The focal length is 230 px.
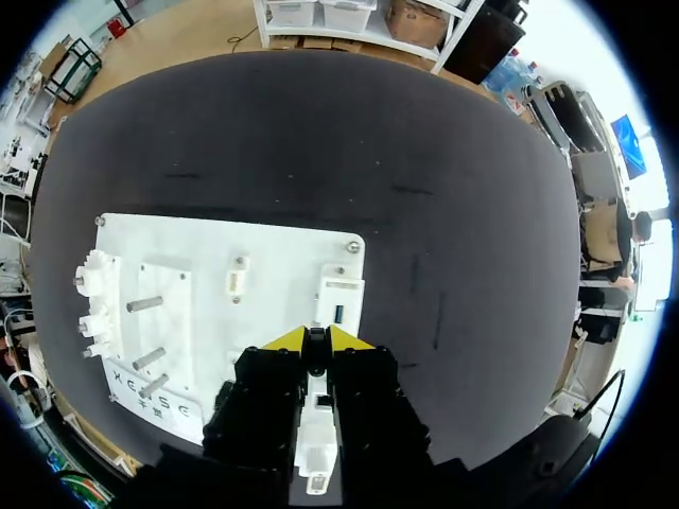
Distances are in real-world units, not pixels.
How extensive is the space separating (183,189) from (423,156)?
231 mm

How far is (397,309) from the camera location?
0.592 ft

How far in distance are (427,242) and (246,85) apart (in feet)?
0.802

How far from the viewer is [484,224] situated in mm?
191

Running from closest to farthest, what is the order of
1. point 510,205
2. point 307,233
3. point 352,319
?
point 352,319 < point 307,233 < point 510,205

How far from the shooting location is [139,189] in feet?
0.559

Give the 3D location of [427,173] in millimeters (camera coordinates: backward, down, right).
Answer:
(-189, -70, 94)

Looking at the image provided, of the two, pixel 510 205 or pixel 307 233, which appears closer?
pixel 307 233

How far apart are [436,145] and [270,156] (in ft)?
0.536

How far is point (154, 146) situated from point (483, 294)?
0.385 metres

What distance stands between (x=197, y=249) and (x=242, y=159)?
8.8cm

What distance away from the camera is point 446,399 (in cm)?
17.8

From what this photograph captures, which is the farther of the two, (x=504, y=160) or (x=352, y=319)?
(x=504, y=160)

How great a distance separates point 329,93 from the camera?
188 millimetres

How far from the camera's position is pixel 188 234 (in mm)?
165

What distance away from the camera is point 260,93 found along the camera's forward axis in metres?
0.184

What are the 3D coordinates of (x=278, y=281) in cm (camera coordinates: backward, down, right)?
(-16.8, 2.6, -3.7)

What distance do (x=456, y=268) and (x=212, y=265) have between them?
216 millimetres

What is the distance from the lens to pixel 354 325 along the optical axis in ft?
0.486

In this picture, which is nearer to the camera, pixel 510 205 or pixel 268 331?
pixel 268 331

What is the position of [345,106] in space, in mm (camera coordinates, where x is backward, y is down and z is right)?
(-188, -139, 18)

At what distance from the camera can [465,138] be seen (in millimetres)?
196

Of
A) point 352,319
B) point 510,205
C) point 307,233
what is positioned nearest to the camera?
point 352,319
